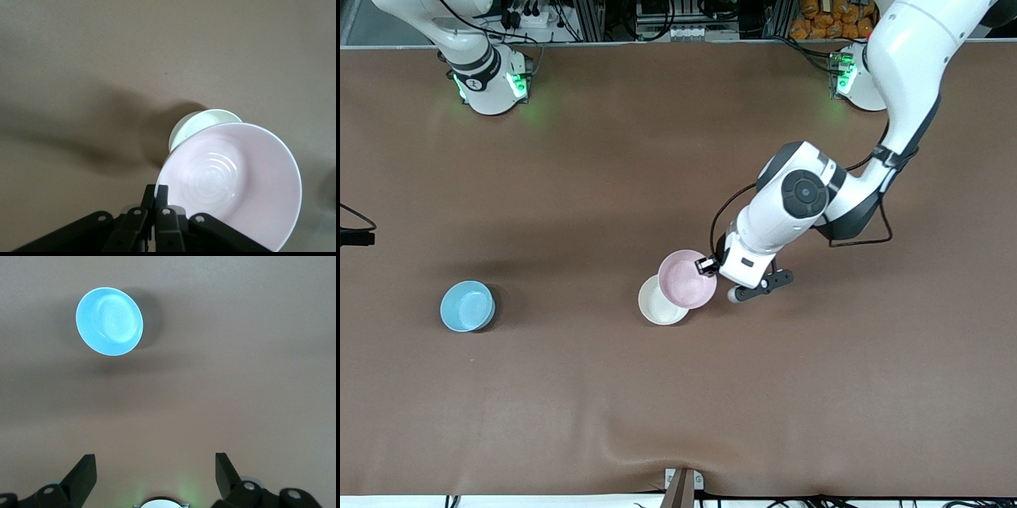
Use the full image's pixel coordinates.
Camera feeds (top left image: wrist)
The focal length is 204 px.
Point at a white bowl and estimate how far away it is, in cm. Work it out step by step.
Pixel: (197, 126)
Opposite edges: (169, 137), (229, 111)
Size in the image = √((229 - 169)² + (137 - 111)²) = 65 px
Actual size ≈ 9.0 cm
Depth = focal length × actual size / size in the image = 204 × 9.0 / 65 = 28.2 cm
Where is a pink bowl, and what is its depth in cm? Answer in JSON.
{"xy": [236, 183], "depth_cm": 19.7}
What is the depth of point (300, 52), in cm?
32.6
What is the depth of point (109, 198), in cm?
29.4
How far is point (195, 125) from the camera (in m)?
0.283
